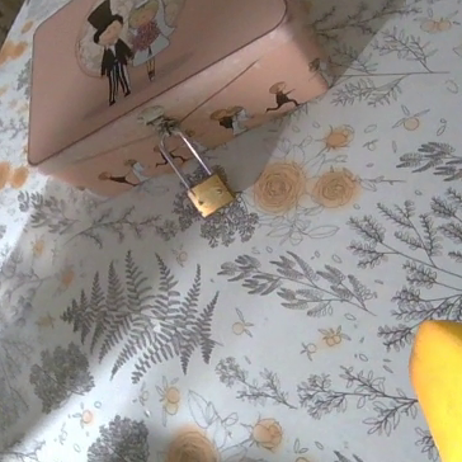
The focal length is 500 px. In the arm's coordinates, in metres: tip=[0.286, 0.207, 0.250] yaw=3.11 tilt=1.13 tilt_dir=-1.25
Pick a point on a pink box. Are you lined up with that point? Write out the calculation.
Pink box: pixel (193, 29)
Where the gripper would land, going straight down: (427, 428)
Error right in the picture ≈ -0.068 m
Error up in the picture ≈ 0.256 m
Picture right, in the arm's axes = (cos(yaw), sin(yaw)) = (cos(3.11), sin(3.11)) = (-1.000, 0.032)
Picture up, in the arm's axes = (-sin(yaw), cos(yaw)) = (-0.032, -1.000)
Move = error right · picture right + error up · picture up = -0.068 · (-1.000, 0.032) + 0.256 · (-0.032, -1.000) = (0.060, -0.258) m
Target = tip + move = (0.286, 0.207) + (0.060, -0.258) = (0.346, -0.051) m
Length of the move = √(0.060² + (-0.258)²) = 0.265 m
Lined up (within 0.02 m)? 0.265 ≥ 0.02, so no
